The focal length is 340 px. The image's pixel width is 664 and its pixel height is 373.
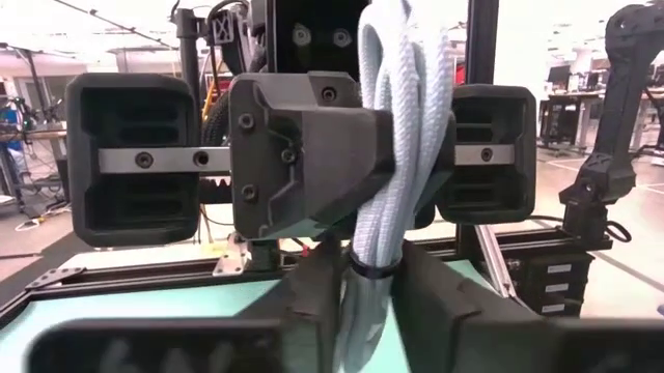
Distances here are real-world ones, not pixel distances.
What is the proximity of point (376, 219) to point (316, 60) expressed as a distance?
0.10m

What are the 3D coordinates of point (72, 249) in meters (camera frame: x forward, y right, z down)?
(3.051, -2.416, 0.553)

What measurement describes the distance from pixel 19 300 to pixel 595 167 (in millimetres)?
1098

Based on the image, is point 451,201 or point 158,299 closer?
point 451,201

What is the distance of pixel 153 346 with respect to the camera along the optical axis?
35 millimetres

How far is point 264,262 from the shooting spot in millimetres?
636

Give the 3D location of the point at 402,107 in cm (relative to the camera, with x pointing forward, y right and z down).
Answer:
(7.1, 1.4, -1.7)

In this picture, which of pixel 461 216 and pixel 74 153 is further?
pixel 461 216

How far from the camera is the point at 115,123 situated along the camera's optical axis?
4.72 inches

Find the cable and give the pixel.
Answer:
(399,176)

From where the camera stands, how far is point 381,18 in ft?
0.24

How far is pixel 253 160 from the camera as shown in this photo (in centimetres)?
10.6

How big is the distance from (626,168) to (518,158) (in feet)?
2.36

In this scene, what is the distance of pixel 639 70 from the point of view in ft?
1.92

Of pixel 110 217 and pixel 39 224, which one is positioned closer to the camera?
pixel 110 217

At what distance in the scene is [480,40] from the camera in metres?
0.54

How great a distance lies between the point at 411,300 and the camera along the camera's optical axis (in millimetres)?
80

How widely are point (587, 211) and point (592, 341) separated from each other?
82.5 centimetres
